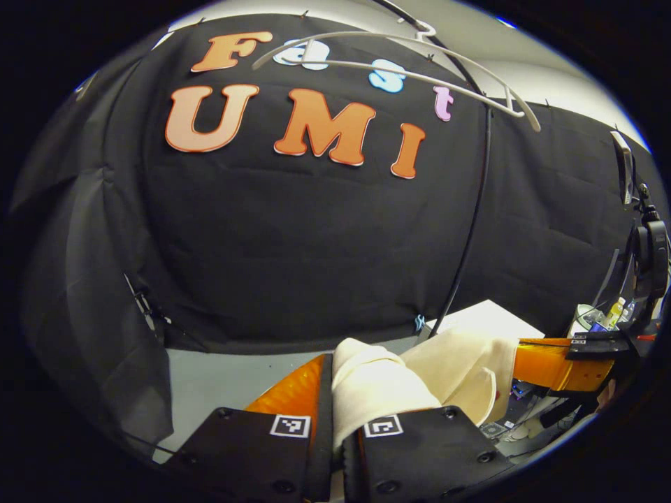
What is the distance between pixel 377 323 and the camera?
1.17 metres

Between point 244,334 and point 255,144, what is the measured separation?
0.93 metres

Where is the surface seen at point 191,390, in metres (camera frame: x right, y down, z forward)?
(-0.643, 0.692, 0.644)

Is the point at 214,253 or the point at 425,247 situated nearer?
the point at 214,253

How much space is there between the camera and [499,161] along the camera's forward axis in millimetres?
877

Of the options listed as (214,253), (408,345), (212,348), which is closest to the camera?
(214,253)

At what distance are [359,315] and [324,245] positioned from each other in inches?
19.20

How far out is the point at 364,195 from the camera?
812 millimetres

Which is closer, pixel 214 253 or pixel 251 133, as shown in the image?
pixel 251 133

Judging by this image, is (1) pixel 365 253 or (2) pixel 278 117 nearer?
(2) pixel 278 117

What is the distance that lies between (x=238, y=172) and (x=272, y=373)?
101.9cm

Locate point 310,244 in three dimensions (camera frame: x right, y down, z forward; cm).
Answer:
(-9.4, -2.9, 84.2)

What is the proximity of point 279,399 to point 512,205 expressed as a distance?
3.594 feet

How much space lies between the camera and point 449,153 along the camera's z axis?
32.15 inches

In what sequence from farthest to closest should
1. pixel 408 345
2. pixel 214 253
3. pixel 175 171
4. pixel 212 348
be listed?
pixel 408 345, pixel 212 348, pixel 214 253, pixel 175 171

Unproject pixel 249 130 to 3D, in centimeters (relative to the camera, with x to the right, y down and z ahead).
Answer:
(-28.6, -45.3, 60.0)

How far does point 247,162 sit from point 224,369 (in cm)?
103.6

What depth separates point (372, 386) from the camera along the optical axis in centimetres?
7.8

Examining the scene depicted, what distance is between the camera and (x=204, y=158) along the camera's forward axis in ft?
1.93

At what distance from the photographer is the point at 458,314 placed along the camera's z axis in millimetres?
811

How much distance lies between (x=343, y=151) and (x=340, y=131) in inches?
3.46

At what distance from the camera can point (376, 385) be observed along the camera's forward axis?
0.08m

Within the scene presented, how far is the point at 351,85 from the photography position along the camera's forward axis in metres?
0.62
